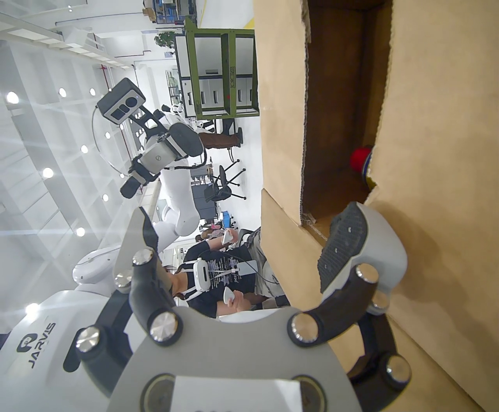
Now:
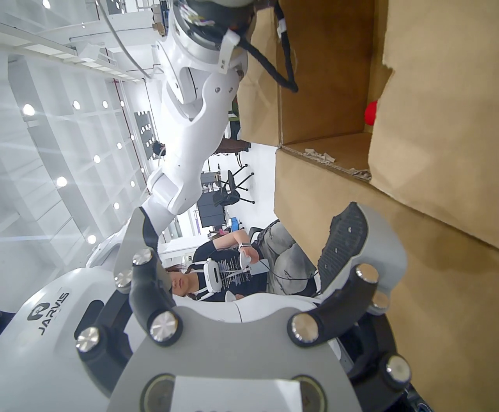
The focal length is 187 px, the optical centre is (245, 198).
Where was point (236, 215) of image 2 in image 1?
[228, 210]
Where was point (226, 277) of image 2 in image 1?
[215, 276]
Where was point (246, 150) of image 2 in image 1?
[238, 145]
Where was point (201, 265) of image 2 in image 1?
[191, 264]
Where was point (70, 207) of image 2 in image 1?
[57, 199]
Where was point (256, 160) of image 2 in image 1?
[248, 156]
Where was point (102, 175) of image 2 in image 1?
[90, 166]
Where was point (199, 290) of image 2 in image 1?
[187, 290]
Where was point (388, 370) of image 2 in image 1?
on the gripper
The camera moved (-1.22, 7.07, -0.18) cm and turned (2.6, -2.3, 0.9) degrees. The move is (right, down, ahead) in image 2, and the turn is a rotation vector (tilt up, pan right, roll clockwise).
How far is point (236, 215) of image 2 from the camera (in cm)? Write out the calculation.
Same point in image 1: (228, 210)
Lens distortion: small
Without the rotation = (228, 210) rotated by (-2.6, 2.3, -0.9) degrees = (236, 219)
Disparity in y = 219 - 215 = 4 px, too small to triangulate
Estimated depth: about 456.5 cm
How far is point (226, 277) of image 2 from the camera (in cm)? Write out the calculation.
Same point in image 1: (215, 276)
Lens distortion: small
Without the rotation = (215, 276) rotated by (-2.6, 2.3, -0.9) degrees = (223, 286)
Disparity in y = 286 - 277 = 9 px, too small to triangulate
Estimated depth: about 105.3 cm
